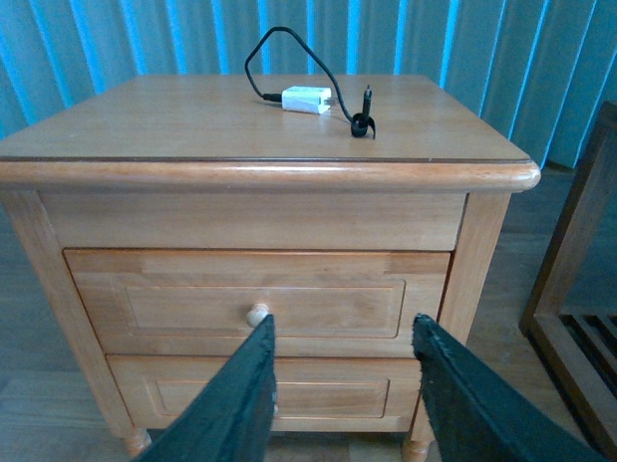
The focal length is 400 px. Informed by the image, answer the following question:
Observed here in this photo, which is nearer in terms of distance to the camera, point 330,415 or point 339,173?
point 339,173

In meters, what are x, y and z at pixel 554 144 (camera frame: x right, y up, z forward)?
(0.937, 0.328, 1.505)

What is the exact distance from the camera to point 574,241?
700mm

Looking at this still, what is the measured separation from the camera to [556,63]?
4.321 feet

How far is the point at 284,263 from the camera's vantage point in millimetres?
376

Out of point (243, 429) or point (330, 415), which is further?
point (330, 415)

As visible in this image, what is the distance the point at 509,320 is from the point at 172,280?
2.432 ft

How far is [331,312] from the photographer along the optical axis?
409 millimetres

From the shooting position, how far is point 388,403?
1.627 feet

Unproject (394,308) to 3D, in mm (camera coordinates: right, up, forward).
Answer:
(88, -79, 406)

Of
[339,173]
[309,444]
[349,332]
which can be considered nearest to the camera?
[339,173]

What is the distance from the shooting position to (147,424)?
1.735 ft

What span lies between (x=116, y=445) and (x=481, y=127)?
0.686 m

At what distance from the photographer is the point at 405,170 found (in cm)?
31.7

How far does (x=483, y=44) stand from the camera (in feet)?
4.184

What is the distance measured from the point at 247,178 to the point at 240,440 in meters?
0.267

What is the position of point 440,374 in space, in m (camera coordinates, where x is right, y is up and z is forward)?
(0.028, -0.030, 0.083)

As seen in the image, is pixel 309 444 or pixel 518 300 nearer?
pixel 309 444

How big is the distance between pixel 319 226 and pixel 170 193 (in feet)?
0.430

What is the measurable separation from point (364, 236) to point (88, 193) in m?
0.244

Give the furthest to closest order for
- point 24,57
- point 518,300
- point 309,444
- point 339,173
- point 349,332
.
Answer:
point 24,57
point 518,300
point 309,444
point 349,332
point 339,173

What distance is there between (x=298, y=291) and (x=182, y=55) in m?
1.154

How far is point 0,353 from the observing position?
76.9cm
